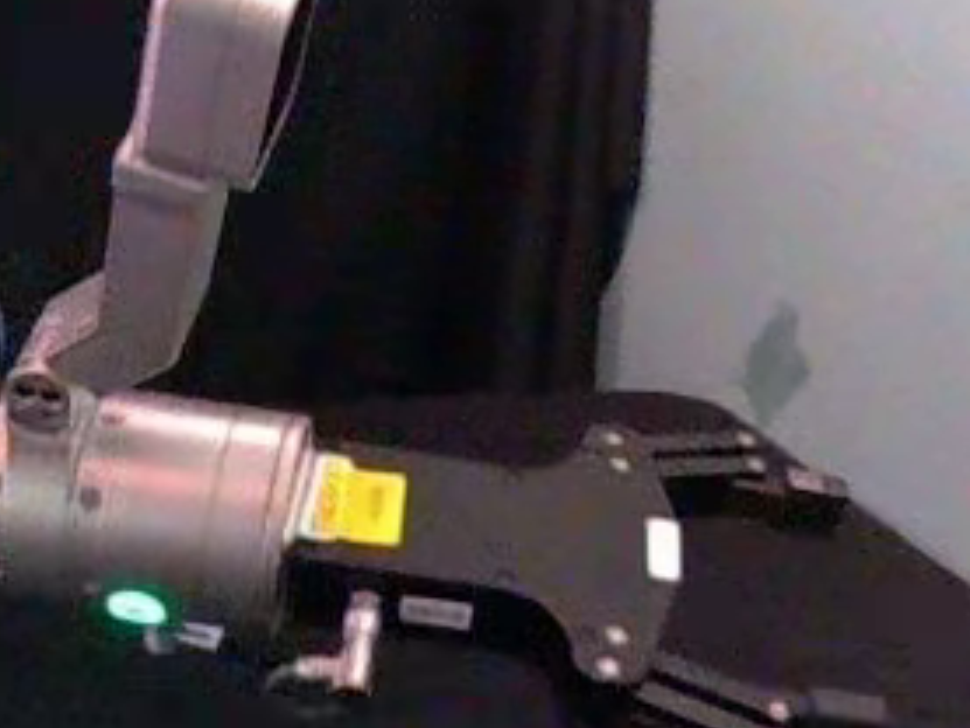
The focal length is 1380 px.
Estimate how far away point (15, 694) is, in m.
0.490
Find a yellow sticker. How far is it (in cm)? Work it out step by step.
Pixel: (358, 502)
Edge pixels: (317, 495), (404, 508)
Size in pixels = √((404 - 317)² + (508 - 495)²) = 88 px
Physical size ≈ 2.2 cm
Distance = focal length × physical size / size in pixels = 1380 × 2.2 / 88 = 34.5 cm
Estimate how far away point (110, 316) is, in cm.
29.2
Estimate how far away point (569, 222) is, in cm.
95.8
